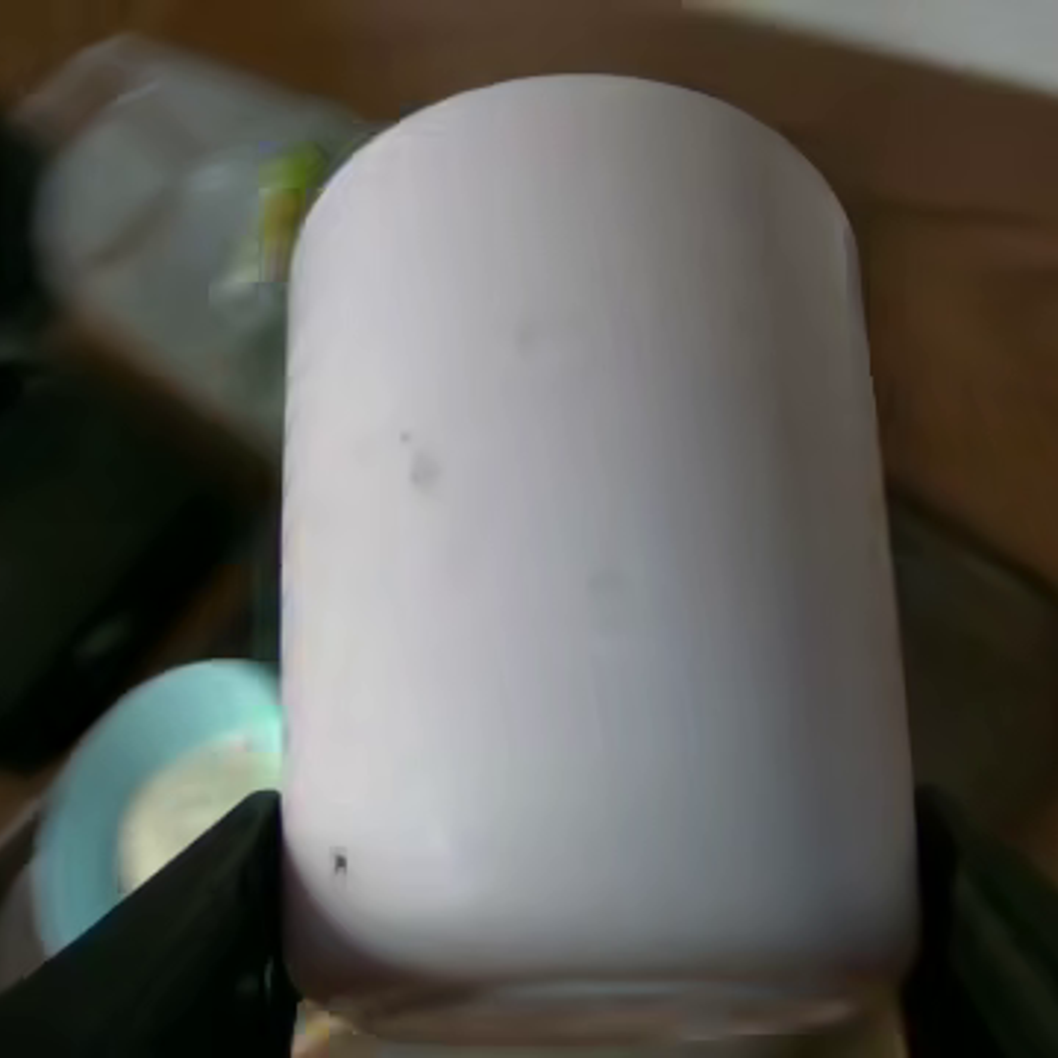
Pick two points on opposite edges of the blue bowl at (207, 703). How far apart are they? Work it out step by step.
Actual size ≈ 12.5 cm
Opposite edges: (33, 879), (265, 667)
Size in pixels = √((265 - 33)² + (879 - 667)²) = 314 px
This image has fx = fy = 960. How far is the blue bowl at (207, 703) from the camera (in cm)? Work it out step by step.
Distance = focal length × actual size / size in pixels = 960 × 12.5 / 314 = 38.2 cm
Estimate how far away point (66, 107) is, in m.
0.785
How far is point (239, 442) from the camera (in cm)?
51.9
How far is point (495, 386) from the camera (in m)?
0.084
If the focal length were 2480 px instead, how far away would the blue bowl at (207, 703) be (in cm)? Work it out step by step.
Distance = focal length × actual size / size in pixels = 2480 × 12.5 / 314 = 98.7 cm
